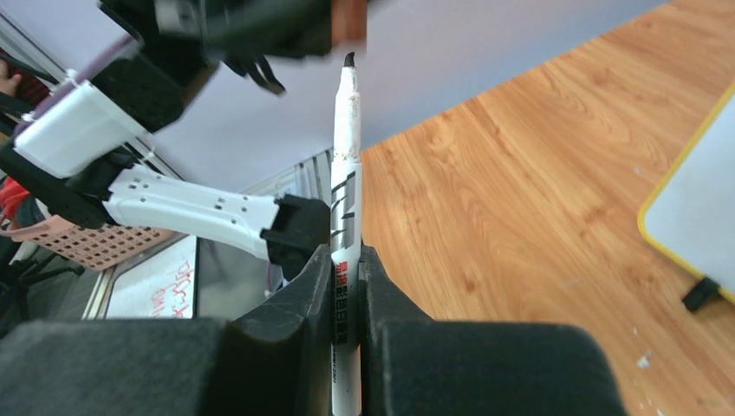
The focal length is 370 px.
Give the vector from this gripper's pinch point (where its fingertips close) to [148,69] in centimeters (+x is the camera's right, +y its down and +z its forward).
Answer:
(-14.1, -11.2, 10.2)

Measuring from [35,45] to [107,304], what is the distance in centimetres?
46.3

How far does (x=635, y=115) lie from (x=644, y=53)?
0.467ft

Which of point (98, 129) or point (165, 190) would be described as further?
point (165, 190)

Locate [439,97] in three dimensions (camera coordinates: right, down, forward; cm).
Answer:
(14.4, -20.6, 70.9)

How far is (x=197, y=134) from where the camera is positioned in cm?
67.6

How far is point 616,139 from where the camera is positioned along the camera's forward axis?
48.6 cm

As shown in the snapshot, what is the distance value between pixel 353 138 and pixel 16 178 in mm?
438

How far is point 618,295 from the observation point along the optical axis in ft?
1.211

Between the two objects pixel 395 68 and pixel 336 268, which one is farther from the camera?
pixel 395 68

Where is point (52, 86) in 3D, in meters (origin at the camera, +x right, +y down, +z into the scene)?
(-0.464, -0.178, 0.548)

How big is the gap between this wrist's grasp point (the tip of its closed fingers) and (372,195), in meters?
0.466

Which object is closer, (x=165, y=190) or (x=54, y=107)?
(x=54, y=107)

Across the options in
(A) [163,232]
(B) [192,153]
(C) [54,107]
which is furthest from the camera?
(A) [163,232]

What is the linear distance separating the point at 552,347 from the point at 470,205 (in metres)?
0.503

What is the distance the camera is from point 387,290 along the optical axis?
0.098 m

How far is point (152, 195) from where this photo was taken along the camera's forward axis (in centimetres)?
42.1

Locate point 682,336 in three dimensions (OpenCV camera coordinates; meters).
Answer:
(0.283, 0.116, 0.327)

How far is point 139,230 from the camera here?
29.14 inches

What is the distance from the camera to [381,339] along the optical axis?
0.040m

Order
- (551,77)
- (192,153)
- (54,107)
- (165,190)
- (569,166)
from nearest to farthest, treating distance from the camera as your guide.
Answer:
(54,107) → (165,190) → (569,166) → (551,77) → (192,153)

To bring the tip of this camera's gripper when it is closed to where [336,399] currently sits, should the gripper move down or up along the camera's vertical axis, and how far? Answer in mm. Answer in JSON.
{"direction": "down", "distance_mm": 41}

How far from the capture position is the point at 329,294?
11.3 centimetres

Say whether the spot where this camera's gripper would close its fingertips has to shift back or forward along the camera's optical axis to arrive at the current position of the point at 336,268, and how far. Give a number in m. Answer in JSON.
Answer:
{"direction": "back", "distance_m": 0.030}

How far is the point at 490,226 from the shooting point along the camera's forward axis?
1.585 ft

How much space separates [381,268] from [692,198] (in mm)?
356

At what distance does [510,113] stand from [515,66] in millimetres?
152
